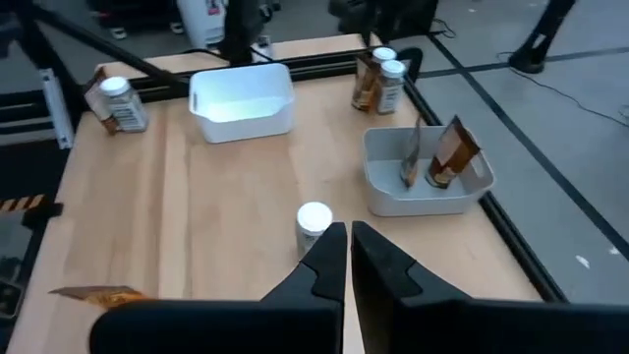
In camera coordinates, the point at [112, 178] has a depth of 0.577 m.
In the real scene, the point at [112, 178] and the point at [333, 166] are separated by 0.406 m, point to point.
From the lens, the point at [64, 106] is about 0.626 m away.
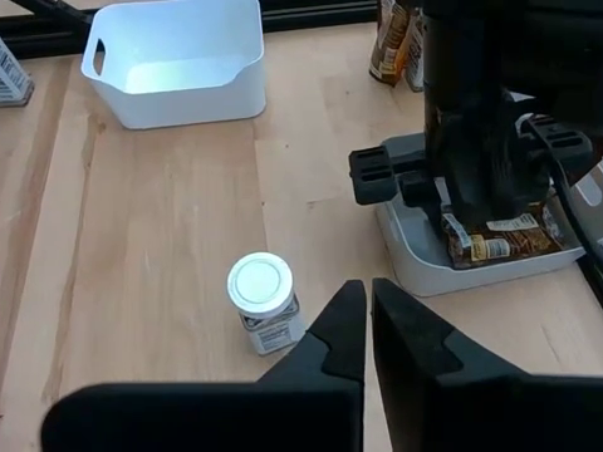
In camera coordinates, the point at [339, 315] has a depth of 0.082 m.
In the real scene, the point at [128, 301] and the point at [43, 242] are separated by 0.120 m, point to point.
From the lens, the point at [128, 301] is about 0.386 m away.
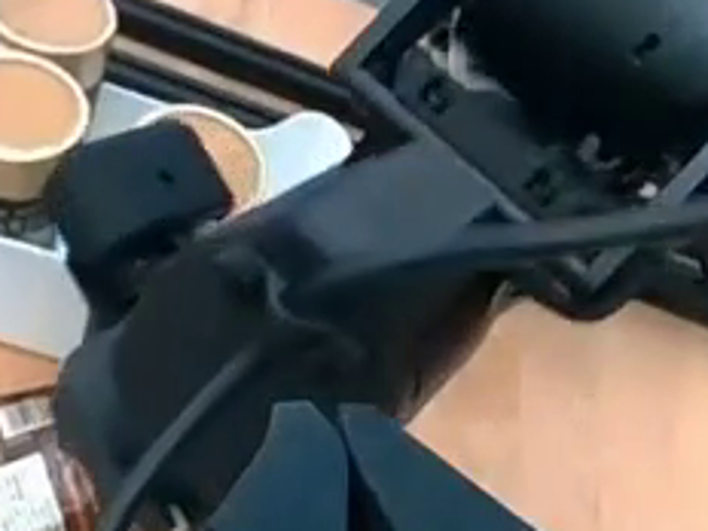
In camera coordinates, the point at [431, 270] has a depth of 0.184 m.
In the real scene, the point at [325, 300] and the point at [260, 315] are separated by 0.014 m, point to point.
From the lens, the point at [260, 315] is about 0.186 m away.
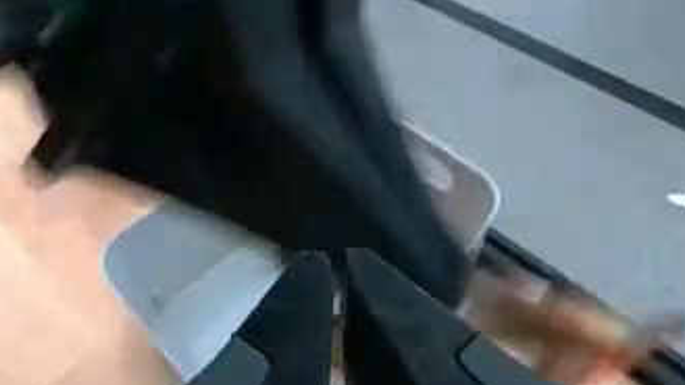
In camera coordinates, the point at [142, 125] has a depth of 0.123 m.
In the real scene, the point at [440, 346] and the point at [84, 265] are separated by 0.420 m, point to point.
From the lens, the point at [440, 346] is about 0.074 m away.
